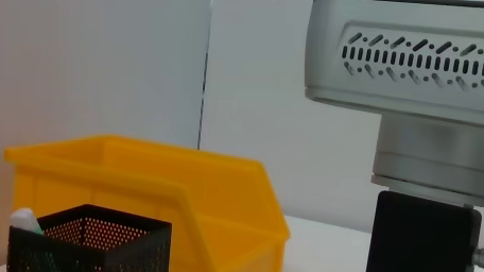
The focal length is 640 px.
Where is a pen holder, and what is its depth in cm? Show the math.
Location: (99, 260)
Endpoints: (7, 259), (169, 259)
Size in pixels = 169 - 7 = 162 px
Real size: about 9.6 cm
Depth = focal length * real size / size in pixels = 640 * 9.6 / 162 = 37.9 cm
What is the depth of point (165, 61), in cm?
84.8
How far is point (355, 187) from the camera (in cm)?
85.8
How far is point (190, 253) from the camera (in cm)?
47.4
